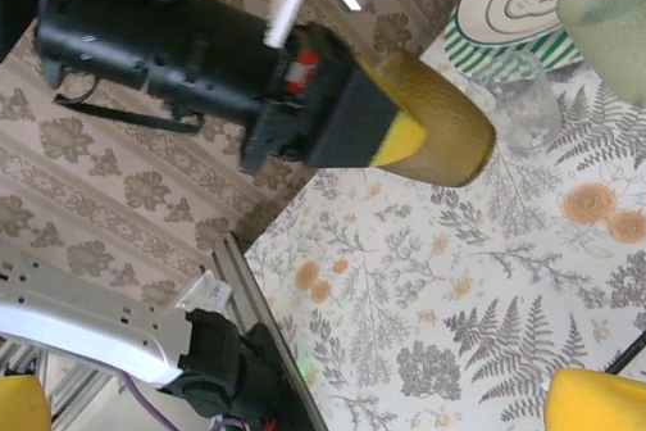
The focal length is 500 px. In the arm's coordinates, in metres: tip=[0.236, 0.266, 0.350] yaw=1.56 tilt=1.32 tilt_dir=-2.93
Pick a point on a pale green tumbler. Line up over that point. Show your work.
Pale green tumbler: at (627, 7)
Where the gripper would land: below the image
Gap right in the image ~ 0.150 m
Gap up in the image ~ 0.330 m
Image right, in the arm's axes = (cos(yaw), sin(yaw)) = (cos(1.56), sin(1.56)) = (0.011, 1.000)
Image up, in the arm's axes = (-sin(yaw), cos(yaw)) = (-1.000, 0.011)
Move = gap right * image right + gap up * image up = 0.150 * (0.011, 1.000) + 0.330 * (-1.000, 0.011) = (-0.328, 0.154) m
Goal = tip + move = (0.236, 0.266) + (-0.328, 0.154) = (-0.092, 0.420) m
Length of the move = sqrt((-0.328)**2 + 0.154**2) = 0.362 m
Lined up to begin with (within 0.02 m)? 0.362 >= 0.02, so no
